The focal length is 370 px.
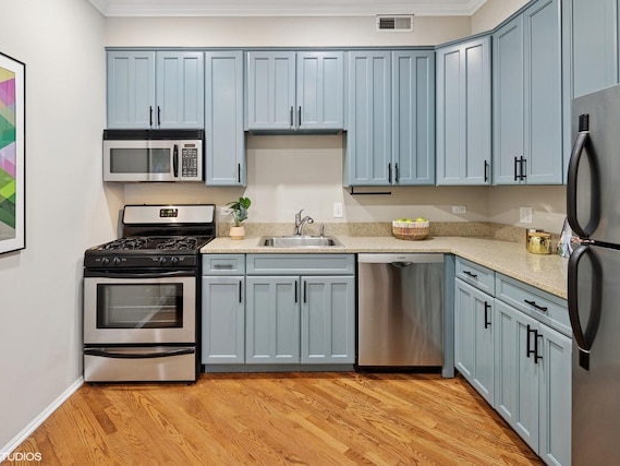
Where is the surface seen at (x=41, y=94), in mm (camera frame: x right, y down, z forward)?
(-1592, -822, 2147)

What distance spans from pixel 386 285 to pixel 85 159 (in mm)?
2365

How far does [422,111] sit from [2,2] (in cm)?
276

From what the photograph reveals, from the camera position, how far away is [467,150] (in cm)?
289

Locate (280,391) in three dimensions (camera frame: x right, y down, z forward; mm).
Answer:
(-204, 1086, 2529)

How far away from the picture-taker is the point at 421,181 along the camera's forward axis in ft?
10.1

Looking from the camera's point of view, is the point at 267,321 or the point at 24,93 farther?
the point at 267,321

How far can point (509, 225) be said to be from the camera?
3031 millimetres

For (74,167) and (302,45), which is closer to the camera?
(74,167)

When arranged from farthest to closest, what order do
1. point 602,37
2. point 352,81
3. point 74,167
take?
point 352,81 > point 74,167 > point 602,37

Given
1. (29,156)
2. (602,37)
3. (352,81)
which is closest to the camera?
(602,37)

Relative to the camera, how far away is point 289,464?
6.04ft

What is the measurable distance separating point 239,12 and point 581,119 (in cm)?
282

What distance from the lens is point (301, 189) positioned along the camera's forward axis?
336cm

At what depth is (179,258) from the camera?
258 centimetres

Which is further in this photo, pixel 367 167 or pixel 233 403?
pixel 367 167

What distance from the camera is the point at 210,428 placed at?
211 cm

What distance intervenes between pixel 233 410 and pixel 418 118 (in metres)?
2.57

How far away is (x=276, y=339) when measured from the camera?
2733 mm

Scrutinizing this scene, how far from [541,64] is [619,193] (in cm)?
138

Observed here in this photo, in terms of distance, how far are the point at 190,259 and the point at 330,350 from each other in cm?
123

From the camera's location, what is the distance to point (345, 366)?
281 cm

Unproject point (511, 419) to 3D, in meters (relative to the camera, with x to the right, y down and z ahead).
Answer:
(1.07, 0.99, 2.00)
